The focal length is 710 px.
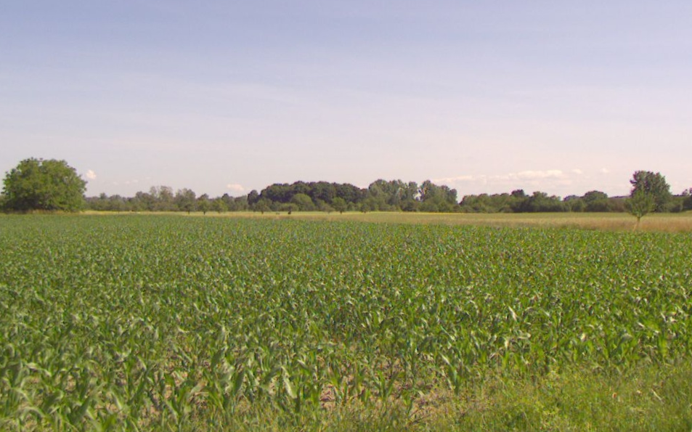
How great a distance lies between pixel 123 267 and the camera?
67.3 feet

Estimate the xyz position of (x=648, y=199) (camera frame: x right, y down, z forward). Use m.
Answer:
(27.84, -1.57, 69.26)

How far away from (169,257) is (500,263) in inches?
446

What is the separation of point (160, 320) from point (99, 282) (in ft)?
20.1

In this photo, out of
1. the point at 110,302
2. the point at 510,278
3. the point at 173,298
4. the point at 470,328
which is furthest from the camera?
the point at 510,278

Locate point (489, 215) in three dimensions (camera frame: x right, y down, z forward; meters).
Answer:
(14.86, -0.09, 76.90)

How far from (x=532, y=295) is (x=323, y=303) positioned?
4.04m

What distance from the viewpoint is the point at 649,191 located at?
7028 cm

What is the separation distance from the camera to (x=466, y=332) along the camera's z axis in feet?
33.0

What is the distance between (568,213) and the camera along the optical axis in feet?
229

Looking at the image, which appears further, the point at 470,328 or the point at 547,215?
the point at 547,215

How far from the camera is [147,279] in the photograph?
17.0 metres

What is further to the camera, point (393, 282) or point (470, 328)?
point (393, 282)

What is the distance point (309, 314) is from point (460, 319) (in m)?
2.53

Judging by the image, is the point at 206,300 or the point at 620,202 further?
the point at 620,202

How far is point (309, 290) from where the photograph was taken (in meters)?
14.5

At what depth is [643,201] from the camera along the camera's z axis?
6959 cm

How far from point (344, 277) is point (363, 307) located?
14.6 feet

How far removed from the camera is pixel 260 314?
12.4 meters

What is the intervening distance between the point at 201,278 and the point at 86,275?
10.8 feet

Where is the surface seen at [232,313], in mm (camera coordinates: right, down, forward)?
(-2144, 1749, 13328)

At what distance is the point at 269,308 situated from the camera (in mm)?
12196

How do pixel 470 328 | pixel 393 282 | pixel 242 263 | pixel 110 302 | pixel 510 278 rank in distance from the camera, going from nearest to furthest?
pixel 470 328
pixel 110 302
pixel 393 282
pixel 510 278
pixel 242 263
